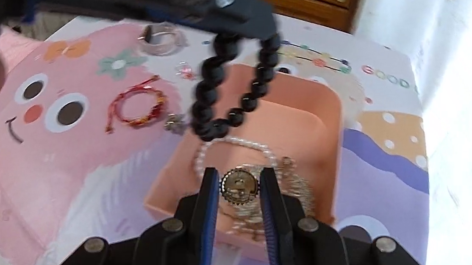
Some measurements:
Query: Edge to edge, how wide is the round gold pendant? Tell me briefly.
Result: I'd estimate 19 millimeters.
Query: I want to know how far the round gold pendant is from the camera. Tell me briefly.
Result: 127 millimeters from the camera.
